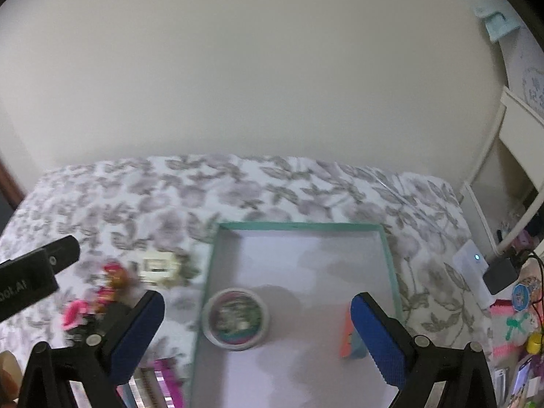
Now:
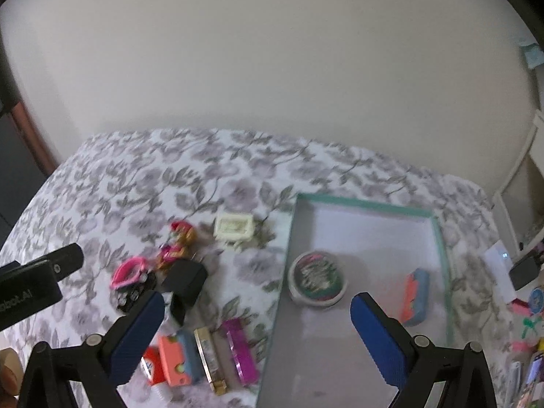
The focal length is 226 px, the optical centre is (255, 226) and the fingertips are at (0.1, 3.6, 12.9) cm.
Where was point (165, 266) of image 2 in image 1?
[100, 309]
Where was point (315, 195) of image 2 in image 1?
[240, 222]
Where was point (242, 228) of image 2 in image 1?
[165, 266]
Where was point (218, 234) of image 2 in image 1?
[143, 274]
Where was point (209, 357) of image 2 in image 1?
[143, 395]
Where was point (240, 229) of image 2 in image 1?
[163, 267]
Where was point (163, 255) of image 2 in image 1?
[99, 298]
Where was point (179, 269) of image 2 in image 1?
[111, 313]
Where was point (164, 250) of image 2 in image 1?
[100, 293]
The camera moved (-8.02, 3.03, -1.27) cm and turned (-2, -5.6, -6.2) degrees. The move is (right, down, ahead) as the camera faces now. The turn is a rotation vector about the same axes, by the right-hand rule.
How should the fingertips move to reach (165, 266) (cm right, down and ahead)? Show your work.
Same point in image 1: (100, 309)
Lens distortion: too large to triangulate
Depth ≈ 28.0 cm
Right of the camera ≈ -12.0 cm
Down from the camera ≈ 5.3 cm
From the fingertips = (right, down, depth) - fingertips = (-12.0, 5.3, 28.0) - (0.1, 3.6, 12.9) = (-12.1, 1.7, 15.1) cm
If I closed now, would that point be between the fingertips? no
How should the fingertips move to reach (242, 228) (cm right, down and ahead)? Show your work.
Same point in image 1: (165, 266)
Lens distortion: too large to triangulate
Depth ≈ 30.5 cm
Right of the camera = (x - centre x) * depth / focal length = (242 - 255) * 30.5 / 226 = -1.8 cm
Down from the camera = (y - centre y) * depth / focal length = (228 - 226) * 30.5 / 226 = 0.3 cm
From the fingertips = (right, down, depth) - fingertips = (-1.8, 0.3, 30.5) - (0.1, 3.6, 12.9) = (-1.9, -3.3, 17.6) cm
If I closed now, would that point be between the fingertips? no
